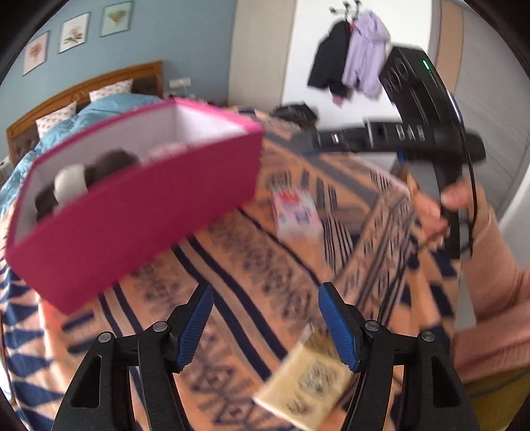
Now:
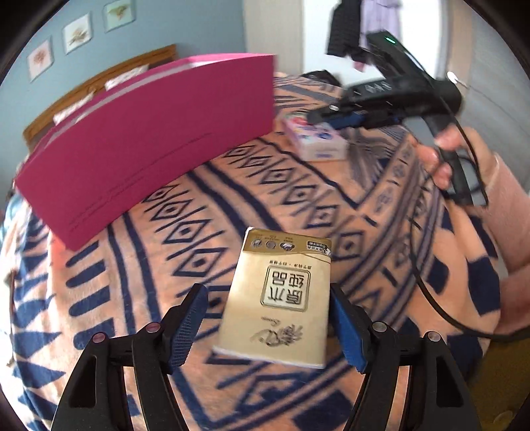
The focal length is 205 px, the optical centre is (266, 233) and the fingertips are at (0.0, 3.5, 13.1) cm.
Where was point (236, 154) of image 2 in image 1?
[219, 229]
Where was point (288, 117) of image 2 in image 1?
[270, 187]
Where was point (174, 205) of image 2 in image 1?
[163, 283]
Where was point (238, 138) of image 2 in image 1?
[220, 210]
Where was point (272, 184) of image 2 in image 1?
[252, 266]
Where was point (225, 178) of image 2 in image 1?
[209, 259]
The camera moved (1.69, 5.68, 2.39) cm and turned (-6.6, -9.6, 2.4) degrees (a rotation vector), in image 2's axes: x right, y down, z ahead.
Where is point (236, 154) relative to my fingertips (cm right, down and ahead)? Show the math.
Match in image 1: (219, 229)
Lens distortion: too large to triangulate
Depth by eye ≈ 21.6 cm
Right of the camera ≈ -3.3 cm
Down from the camera ≈ -8.9 cm
From the fingertips = (right, down, depth) - fingertips = (-3.3, -8.9, 21.6) - (0.0, 3.5, 13.1) = (-3.3, -12.4, 8.5) cm
Would the fingertips close on that exact spot? no
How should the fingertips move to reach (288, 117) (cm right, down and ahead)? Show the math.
Match in image 1: (270, 187)
Lens distortion: too large to triangulate
Depth by eye ≈ 21.8 cm
Right of the camera ≈ 2.6 cm
Down from the camera ≈ -14.0 cm
From the fingertips = (right, down, depth) - fingertips = (2.6, -14.0, 21.8) - (0.0, 3.5, 13.1) = (2.6, -17.5, 8.7) cm
Would the fingertips close on that exact spot? no
